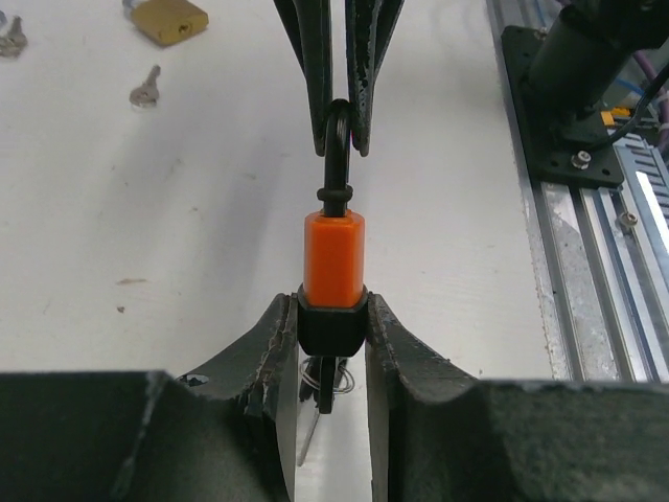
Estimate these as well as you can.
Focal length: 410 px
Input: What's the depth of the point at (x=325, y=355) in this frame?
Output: 0.125 metres
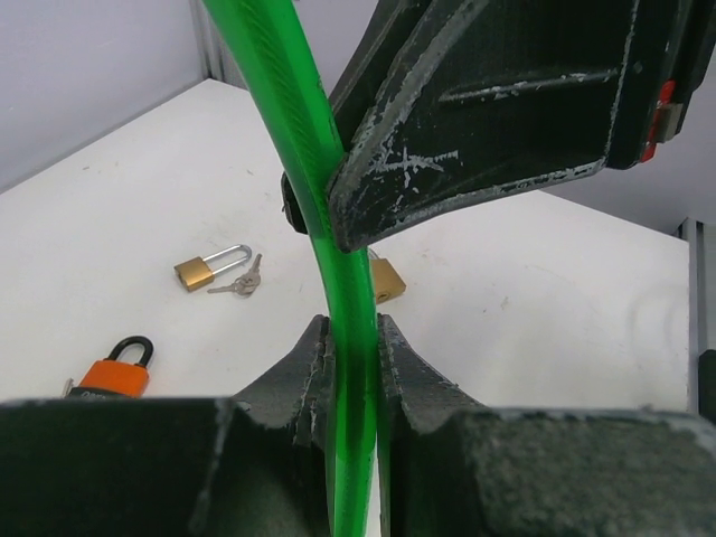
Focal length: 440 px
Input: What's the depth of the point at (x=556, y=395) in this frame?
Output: 0.363 metres
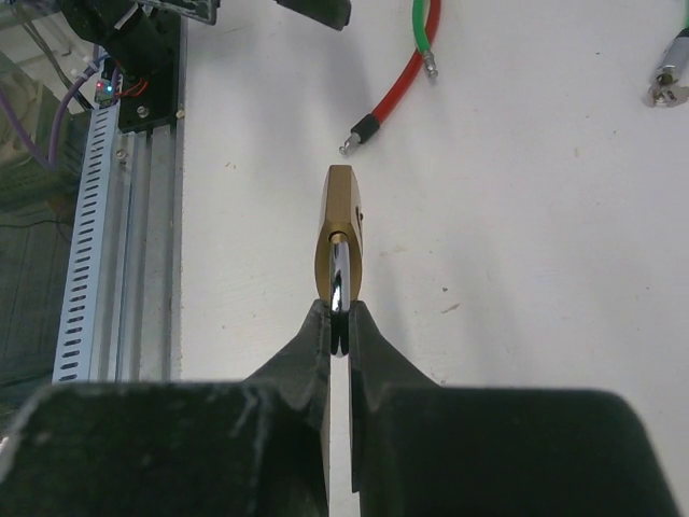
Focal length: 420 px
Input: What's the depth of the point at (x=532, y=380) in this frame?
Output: 0.301 metres
